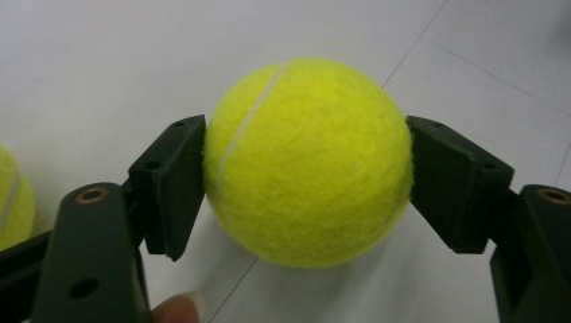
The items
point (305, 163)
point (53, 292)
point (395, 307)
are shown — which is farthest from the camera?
point (395, 307)

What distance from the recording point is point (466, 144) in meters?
0.082

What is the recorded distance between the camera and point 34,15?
0.159 m

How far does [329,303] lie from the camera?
0.367 ft

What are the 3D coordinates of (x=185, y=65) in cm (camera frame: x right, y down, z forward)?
(-5.2, -5.0, 15.1)

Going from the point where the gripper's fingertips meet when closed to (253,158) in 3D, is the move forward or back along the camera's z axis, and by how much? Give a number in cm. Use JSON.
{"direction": "back", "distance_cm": 2.8}

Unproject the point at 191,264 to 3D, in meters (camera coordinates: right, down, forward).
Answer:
(-0.037, 0.040, 0.114)

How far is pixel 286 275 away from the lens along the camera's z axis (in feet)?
0.377

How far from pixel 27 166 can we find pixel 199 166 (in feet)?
0.290

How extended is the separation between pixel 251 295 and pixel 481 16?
207mm

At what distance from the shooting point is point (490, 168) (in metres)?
0.072

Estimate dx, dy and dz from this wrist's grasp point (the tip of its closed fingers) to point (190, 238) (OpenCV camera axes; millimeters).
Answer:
(-43, 36, 10)

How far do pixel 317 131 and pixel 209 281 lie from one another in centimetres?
7.5

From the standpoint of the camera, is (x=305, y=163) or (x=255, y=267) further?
(x=255, y=267)

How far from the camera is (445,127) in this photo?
0.095 m

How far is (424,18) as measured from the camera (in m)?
0.176

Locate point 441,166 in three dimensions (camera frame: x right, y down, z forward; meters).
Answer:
(0.046, 0.001, 0.086)

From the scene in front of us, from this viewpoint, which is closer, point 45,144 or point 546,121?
point 45,144

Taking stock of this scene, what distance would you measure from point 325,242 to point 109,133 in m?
0.111

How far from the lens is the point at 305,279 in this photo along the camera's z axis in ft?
0.376

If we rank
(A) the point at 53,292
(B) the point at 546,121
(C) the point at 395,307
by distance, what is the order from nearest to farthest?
(A) the point at 53,292 < (C) the point at 395,307 < (B) the point at 546,121

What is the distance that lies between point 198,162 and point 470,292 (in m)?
0.117

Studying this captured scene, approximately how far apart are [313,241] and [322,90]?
0.138 feet

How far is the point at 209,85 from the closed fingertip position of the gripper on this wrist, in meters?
0.068

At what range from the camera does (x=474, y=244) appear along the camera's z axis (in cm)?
8.1

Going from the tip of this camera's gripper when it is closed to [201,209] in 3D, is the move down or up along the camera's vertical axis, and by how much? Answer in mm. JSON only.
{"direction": "down", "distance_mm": 25}

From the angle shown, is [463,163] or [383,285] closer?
[463,163]
